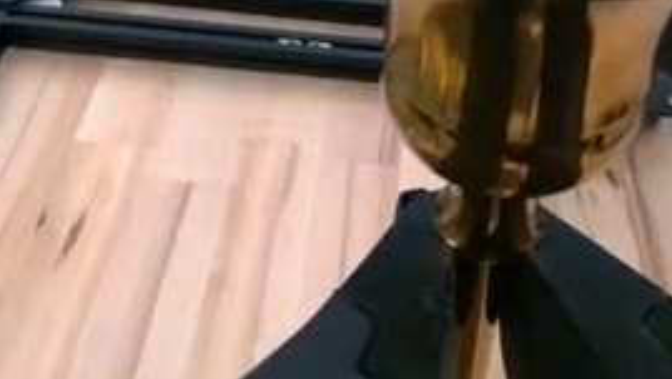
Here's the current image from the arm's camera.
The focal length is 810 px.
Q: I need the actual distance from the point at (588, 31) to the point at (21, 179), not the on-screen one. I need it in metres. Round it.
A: 0.43
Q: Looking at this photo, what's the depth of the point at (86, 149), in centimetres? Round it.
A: 47
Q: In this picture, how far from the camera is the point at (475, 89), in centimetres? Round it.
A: 7
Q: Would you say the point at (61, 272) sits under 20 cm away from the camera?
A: no
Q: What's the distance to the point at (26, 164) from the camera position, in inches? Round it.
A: 18
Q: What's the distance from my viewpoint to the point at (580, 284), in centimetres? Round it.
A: 8
